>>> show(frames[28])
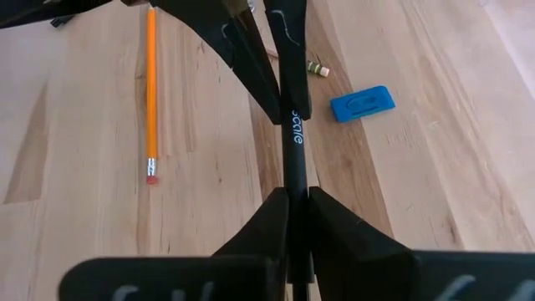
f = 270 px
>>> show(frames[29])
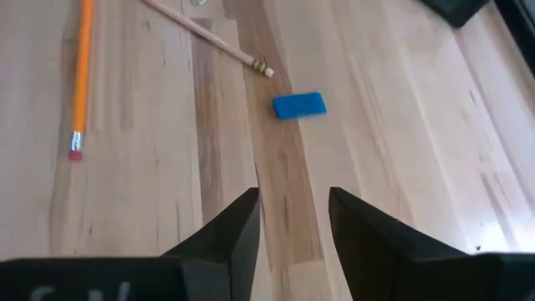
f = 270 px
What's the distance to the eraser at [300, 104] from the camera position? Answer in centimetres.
24.2

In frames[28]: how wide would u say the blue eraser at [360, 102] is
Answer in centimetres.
2.1

